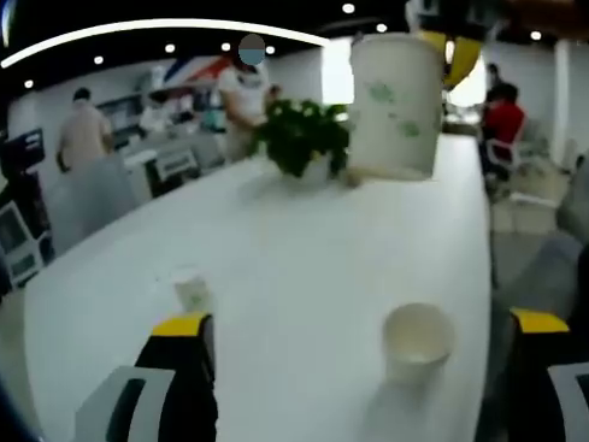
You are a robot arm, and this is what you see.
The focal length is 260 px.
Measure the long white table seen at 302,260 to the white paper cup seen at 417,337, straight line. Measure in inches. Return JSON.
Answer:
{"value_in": 12.8}
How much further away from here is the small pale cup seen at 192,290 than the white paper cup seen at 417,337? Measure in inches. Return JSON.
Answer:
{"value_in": 6.6}
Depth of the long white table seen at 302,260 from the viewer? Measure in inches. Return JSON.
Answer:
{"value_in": 20.1}
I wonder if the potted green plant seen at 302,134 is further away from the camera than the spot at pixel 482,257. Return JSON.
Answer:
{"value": true}
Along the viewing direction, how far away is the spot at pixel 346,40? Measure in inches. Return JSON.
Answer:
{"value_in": 185.9}
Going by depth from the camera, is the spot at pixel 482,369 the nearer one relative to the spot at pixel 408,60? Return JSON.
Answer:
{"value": false}
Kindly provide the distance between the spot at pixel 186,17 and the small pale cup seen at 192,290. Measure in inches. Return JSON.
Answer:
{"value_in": 176.8}
